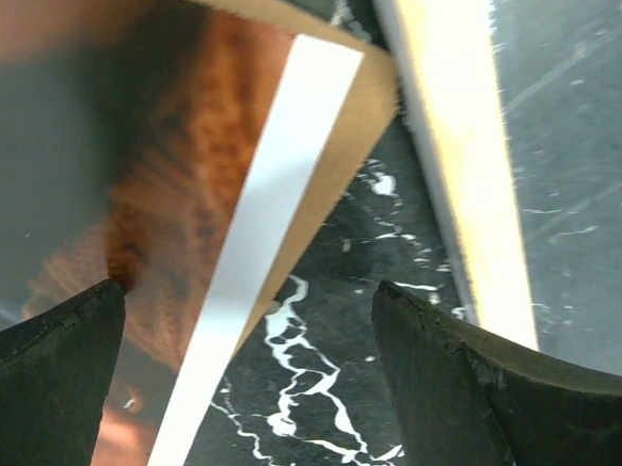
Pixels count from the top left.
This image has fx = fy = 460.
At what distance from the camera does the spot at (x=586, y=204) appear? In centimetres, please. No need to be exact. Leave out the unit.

15

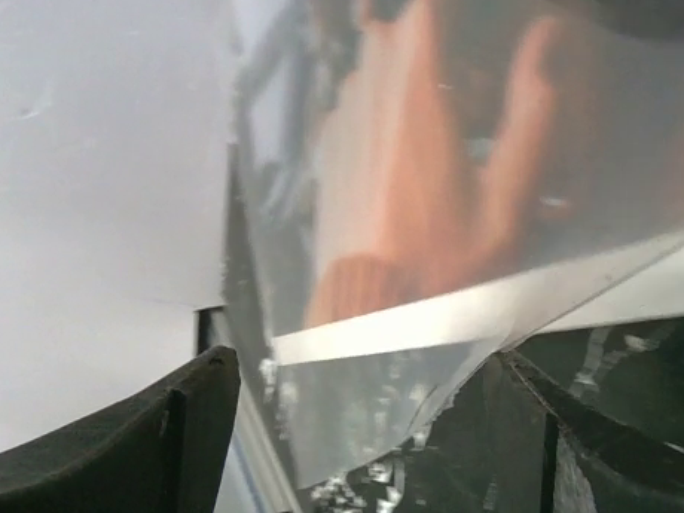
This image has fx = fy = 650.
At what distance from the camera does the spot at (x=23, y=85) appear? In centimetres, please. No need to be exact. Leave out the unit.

42

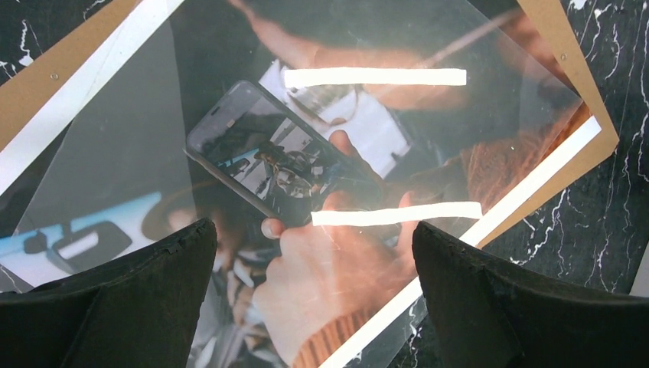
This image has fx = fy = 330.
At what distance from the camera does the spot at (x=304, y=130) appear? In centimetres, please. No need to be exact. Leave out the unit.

24

